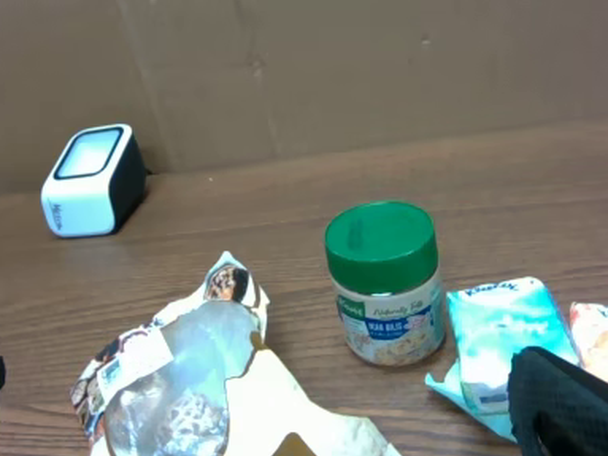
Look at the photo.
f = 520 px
- the green lid forward distance from tips along the gripper's pointing direction: 189 mm
- lateral correction for the green lid: right
